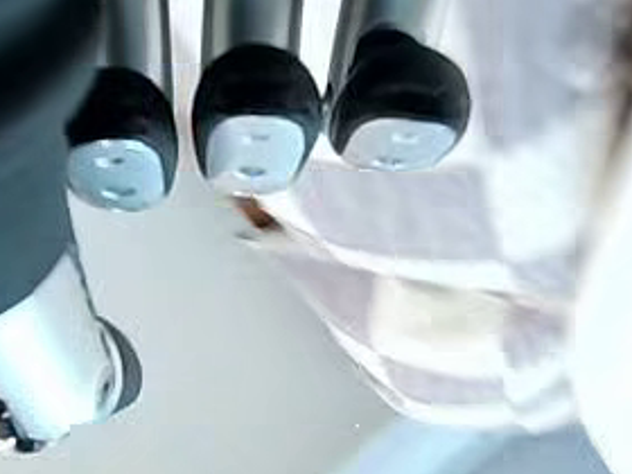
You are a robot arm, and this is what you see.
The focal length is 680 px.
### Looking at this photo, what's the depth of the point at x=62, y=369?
97 mm

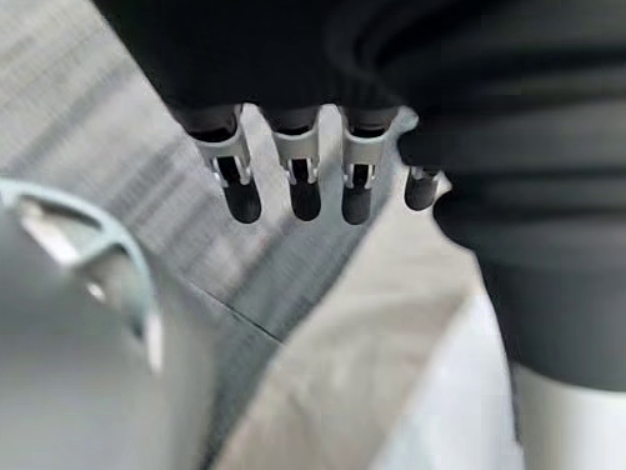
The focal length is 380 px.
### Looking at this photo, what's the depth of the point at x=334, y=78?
75 mm

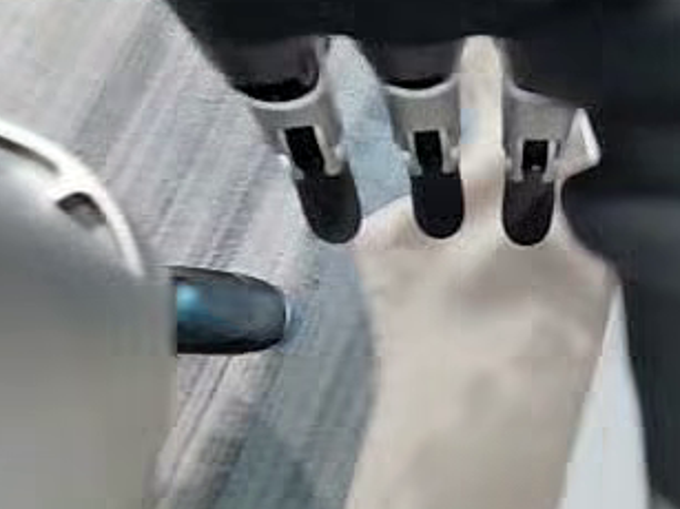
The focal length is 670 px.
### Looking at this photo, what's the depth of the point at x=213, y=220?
630 mm

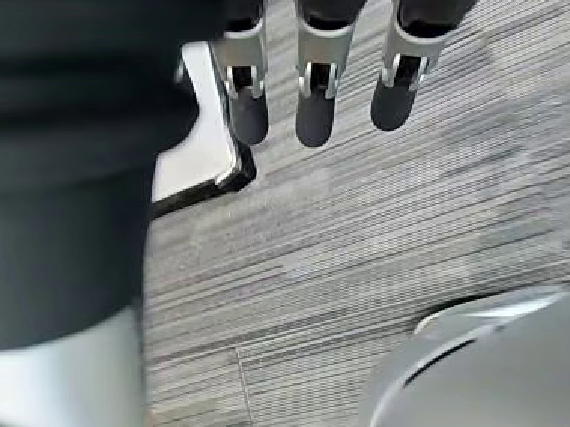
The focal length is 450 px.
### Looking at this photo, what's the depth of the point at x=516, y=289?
505 mm

